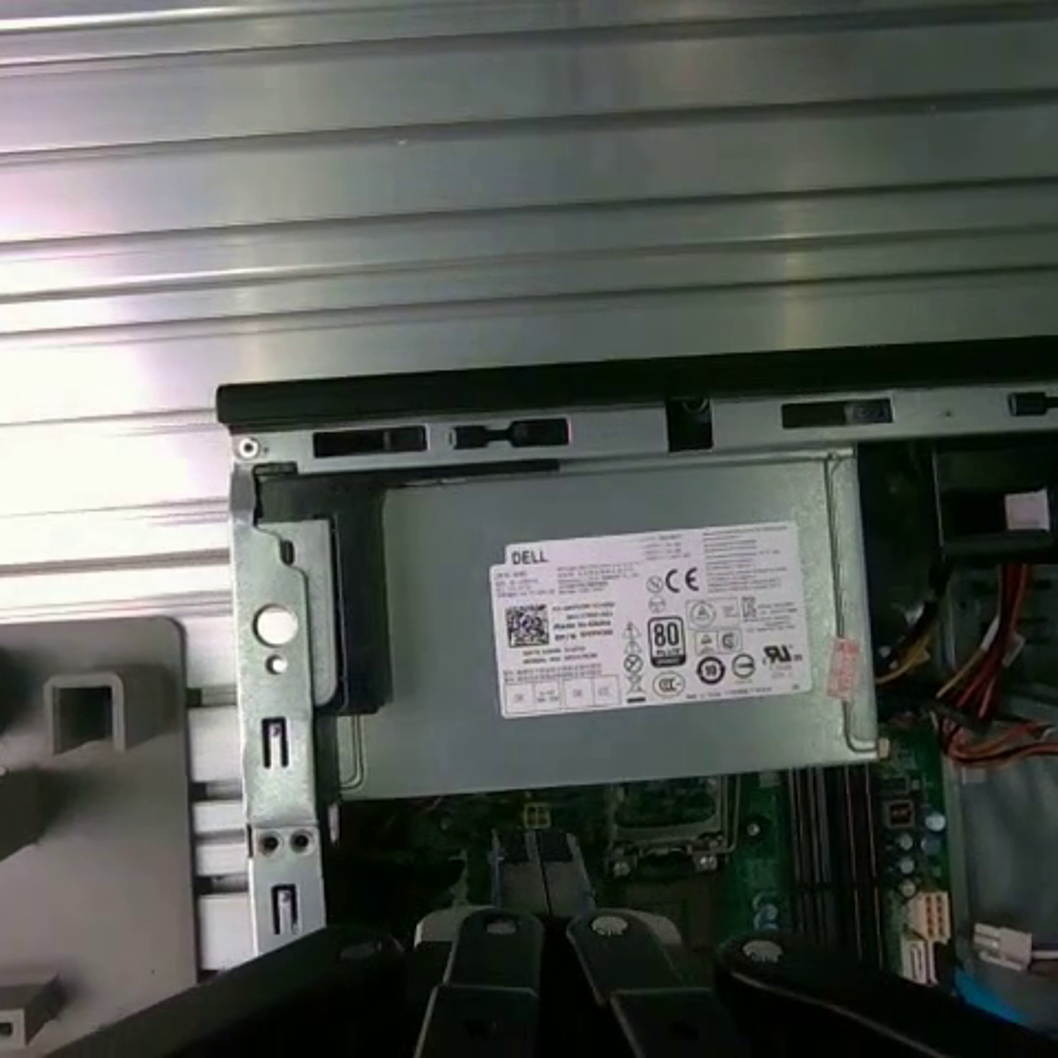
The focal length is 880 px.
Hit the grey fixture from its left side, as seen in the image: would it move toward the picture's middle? yes
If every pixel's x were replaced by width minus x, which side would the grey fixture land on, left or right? right
